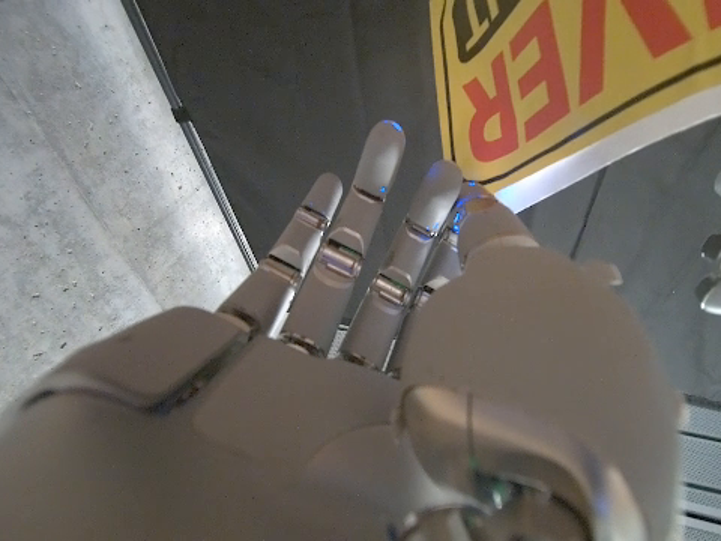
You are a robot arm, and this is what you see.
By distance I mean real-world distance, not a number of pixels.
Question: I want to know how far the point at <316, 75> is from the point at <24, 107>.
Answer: 43.2 cm.

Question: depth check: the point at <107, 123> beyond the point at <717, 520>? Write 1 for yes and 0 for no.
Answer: 0

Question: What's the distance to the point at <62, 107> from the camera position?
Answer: 57.8 cm.

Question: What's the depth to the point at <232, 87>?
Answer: 63.1 cm.

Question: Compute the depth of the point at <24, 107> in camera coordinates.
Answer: 53.4 cm.

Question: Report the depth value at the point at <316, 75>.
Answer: 56.4 cm.

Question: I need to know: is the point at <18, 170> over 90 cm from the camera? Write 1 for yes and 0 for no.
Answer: 0

